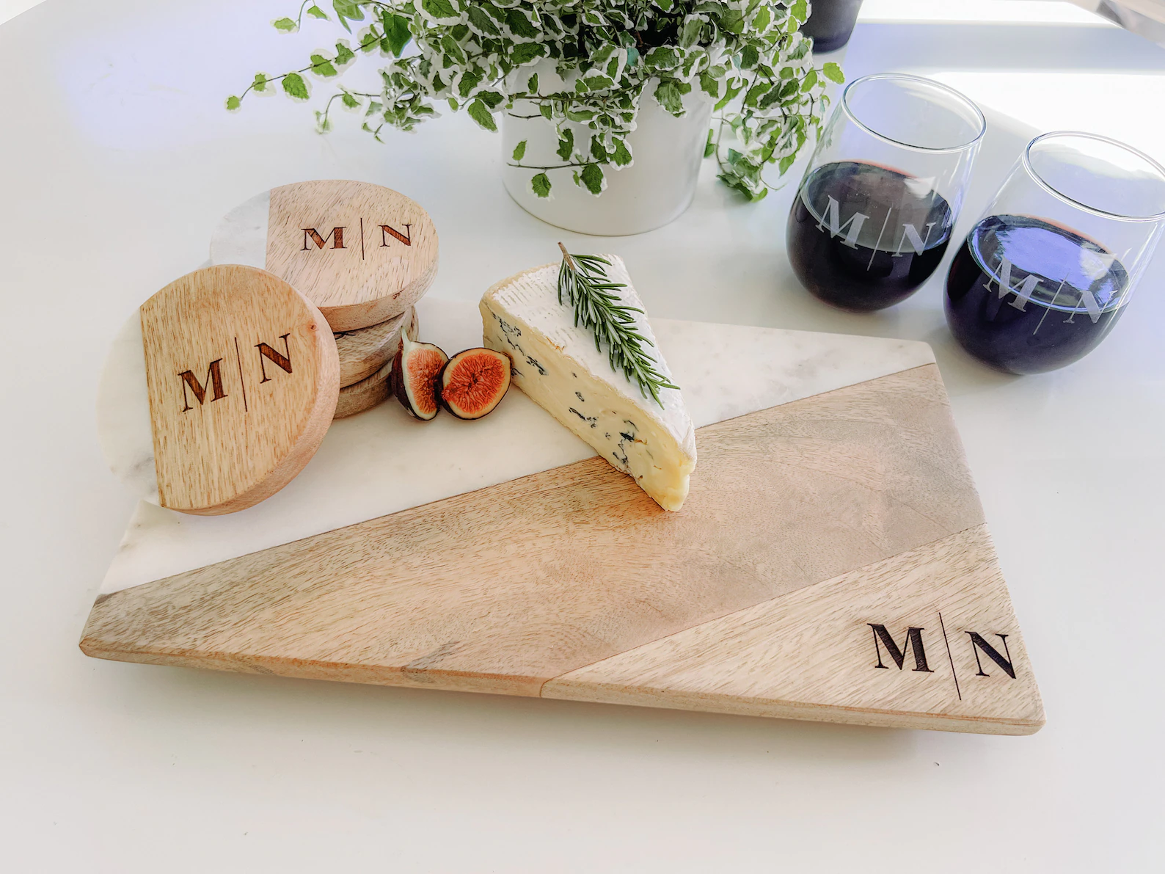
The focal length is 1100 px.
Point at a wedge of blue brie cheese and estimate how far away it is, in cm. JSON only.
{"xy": [590, 381], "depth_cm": 44.7}
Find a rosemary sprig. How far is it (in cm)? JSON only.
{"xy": [608, 319], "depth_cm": 45.4}
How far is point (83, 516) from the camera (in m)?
0.455
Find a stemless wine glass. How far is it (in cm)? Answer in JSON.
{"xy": [883, 190], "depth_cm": 49.9}
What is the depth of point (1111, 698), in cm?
43.0
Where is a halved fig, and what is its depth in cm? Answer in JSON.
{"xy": [417, 376], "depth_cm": 46.8}
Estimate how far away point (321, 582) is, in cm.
42.4
